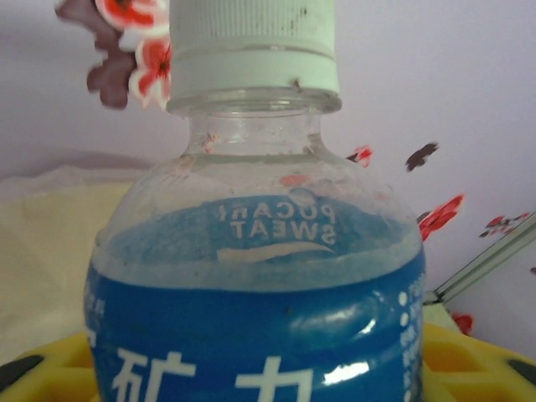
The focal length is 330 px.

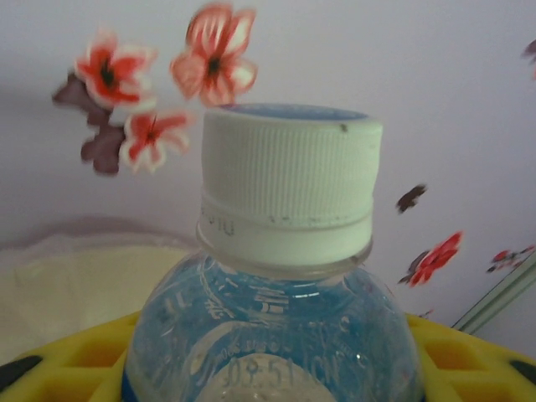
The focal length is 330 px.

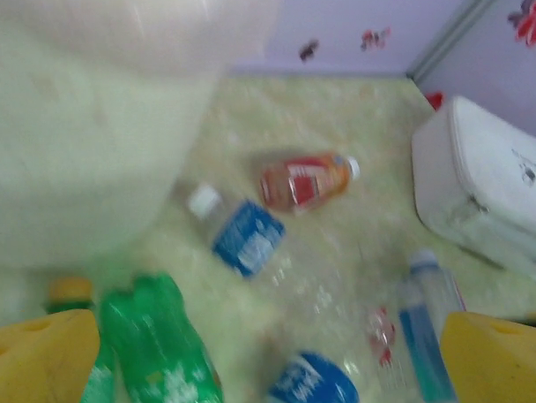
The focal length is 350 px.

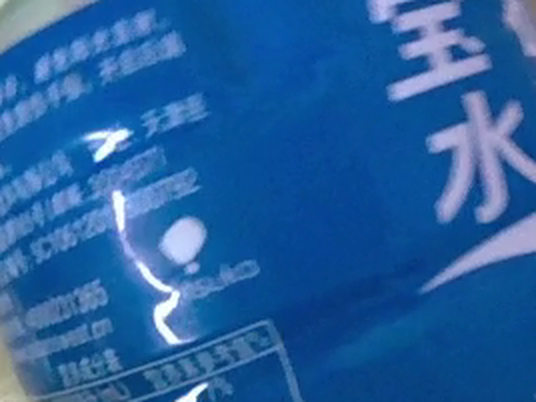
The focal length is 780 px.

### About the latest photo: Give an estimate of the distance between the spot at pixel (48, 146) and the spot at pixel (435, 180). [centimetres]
3.0 centimeters

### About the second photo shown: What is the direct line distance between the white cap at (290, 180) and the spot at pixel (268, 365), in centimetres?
3.4 centimeters

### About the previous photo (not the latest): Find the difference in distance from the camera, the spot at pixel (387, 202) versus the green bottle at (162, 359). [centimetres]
25.8 centimeters

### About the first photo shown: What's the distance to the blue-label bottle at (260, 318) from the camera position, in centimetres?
4.9 centimeters

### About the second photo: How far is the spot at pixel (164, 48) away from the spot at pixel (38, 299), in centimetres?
17.2 centimeters

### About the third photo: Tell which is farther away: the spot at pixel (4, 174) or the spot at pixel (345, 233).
the spot at pixel (345, 233)

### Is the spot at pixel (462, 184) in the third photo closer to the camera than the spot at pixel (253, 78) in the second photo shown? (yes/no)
no

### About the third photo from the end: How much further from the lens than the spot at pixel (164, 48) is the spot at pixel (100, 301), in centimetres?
3.1 centimeters

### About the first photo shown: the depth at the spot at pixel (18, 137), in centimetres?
21.4 centimeters

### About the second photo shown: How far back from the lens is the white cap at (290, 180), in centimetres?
6.0 centimeters

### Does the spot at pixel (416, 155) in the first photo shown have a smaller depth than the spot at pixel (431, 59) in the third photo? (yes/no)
yes

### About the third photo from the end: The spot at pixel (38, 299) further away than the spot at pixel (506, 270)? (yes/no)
no

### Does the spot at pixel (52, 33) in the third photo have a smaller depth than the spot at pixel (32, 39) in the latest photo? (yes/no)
no

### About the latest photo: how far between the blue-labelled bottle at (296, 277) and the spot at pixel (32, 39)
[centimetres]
2.9 centimeters

